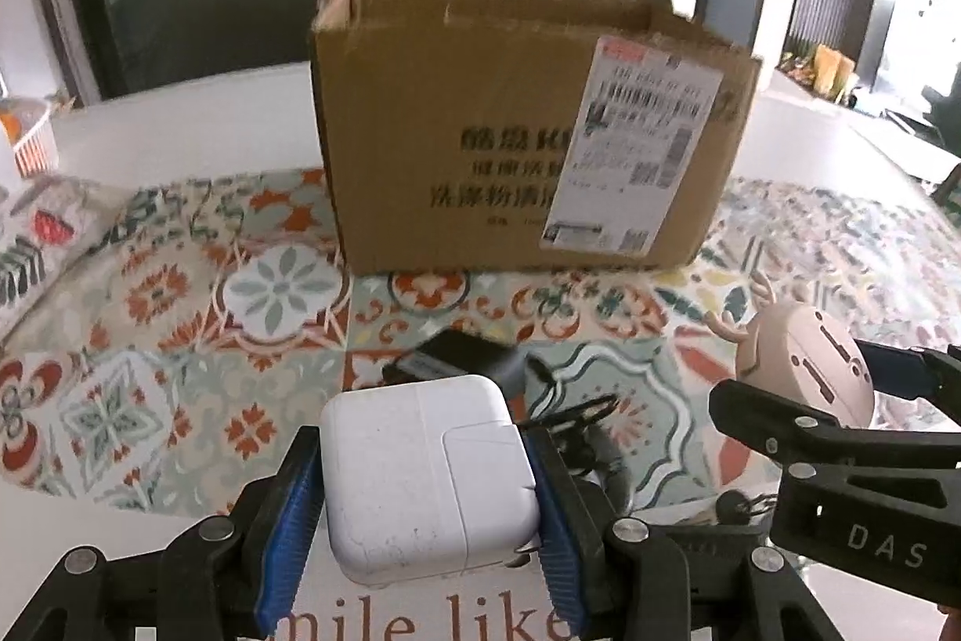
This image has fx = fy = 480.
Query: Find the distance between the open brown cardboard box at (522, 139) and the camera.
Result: approximately 22.4 centimeters
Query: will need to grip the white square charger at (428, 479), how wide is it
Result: approximately 4.4 centimeters
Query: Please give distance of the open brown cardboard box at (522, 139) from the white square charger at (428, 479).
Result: approximately 18.4 centimeters
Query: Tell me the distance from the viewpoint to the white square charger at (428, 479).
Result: approximately 9.7 centimeters
